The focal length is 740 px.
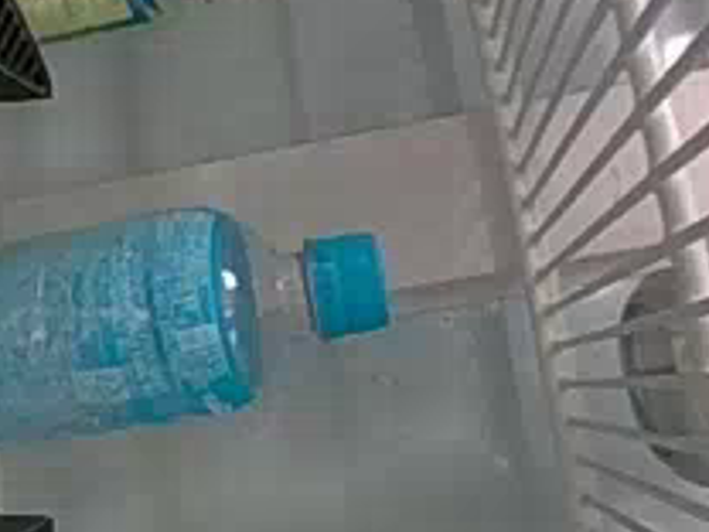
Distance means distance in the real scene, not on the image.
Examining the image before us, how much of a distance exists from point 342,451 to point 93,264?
0.655 ft

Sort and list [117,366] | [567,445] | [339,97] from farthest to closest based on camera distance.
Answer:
[339,97]
[567,445]
[117,366]

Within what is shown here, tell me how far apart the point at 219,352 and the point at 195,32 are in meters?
0.26

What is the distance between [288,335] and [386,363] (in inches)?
6.33

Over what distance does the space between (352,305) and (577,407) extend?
172mm

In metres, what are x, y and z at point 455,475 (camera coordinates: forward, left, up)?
(0.364, -0.049, -0.104)

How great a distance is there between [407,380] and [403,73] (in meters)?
0.16

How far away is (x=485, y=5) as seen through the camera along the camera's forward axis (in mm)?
367

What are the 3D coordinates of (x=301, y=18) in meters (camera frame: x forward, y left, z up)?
(0.409, 0.030, 0.135)

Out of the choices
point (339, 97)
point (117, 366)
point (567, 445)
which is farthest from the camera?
point (339, 97)

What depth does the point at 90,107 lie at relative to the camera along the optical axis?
15.97 inches

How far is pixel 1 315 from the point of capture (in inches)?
8.04

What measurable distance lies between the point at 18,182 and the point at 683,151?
343 millimetres

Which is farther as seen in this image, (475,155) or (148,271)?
(475,155)

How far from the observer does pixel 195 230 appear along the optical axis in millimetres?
211

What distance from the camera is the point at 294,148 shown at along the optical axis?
0.39 metres

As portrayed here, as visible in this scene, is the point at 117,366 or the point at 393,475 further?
the point at 393,475

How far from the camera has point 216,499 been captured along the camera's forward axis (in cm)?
36.7

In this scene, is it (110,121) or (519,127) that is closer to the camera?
(519,127)

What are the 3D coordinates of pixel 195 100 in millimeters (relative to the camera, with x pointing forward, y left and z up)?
(405, 87, 90)

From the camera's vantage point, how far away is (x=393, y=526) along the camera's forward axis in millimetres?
360

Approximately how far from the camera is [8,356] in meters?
0.20

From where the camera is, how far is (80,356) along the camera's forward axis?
201mm
